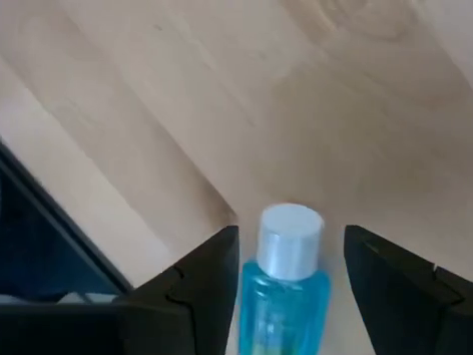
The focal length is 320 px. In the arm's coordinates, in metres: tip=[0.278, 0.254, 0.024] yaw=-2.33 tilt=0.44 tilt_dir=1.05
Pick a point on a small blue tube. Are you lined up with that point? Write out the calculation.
Small blue tube: at (281, 271)
Going straight down, the gripper lands at: (291, 237)
Gap right in the image ≈ -0.002 m
Gap up in the image ≈ -0.011 m
Image right, in the arm's axes = (cos(yaw), sin(yaw)) = (cos(-2.33), sin(-2.33)) = (-0.688, -0.725)
Image up, in the arm's axes = (-sin(yaw), cos(yaw)) = (0.725, -0.688)
Move = gap right * image right + gap up * image up = -0.002 * (-0.688, -0.725) + (-0.011) * (0.725, -0.688) = (-0.007, 0.009) m
Target = tip + move = (0.278, 0.254) + (-0.007, 0.009) = (0.271, 0.263) m
Length of the move = sqrt((-0.007)^2 + 0.009^2) = 0.011 m
Lined up (within 0.02 m)? 0.011 < 0.02, so yes
